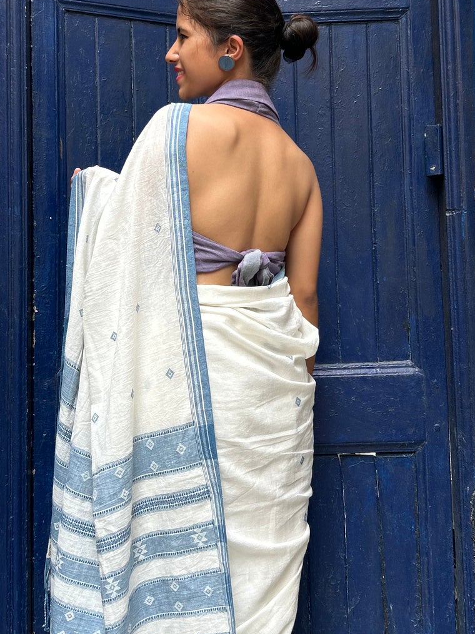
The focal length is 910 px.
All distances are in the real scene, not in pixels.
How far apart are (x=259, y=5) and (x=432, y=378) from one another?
3.92ft

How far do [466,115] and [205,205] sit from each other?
941 mm

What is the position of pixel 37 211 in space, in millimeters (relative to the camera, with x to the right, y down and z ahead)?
(-569, -300, 2586)

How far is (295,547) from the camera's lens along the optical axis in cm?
224

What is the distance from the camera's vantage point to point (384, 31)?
8.87 feet

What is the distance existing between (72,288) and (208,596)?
2.53 feet

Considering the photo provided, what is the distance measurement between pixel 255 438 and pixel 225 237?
468 millimetres

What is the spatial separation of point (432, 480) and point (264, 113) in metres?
1.20

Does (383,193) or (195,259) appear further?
(383,193)

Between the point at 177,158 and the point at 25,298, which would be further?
the point at 25,298

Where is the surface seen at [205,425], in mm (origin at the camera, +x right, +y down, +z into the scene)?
(-71, 236, 2054)

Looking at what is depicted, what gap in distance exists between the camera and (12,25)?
2.48 meters

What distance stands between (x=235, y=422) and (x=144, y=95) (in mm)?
1115

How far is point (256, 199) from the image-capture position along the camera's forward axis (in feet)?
7.24

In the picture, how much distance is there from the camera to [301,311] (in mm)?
2388

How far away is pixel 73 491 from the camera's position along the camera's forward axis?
214cm

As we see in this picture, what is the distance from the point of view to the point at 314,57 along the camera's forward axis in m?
2.46

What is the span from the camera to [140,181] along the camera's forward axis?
2.08 meters

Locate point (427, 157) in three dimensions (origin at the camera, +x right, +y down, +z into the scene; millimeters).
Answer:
(565, -472, 2666)

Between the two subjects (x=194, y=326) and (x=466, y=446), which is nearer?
(x=194, y=326)

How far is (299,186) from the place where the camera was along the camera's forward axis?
2.32 metres
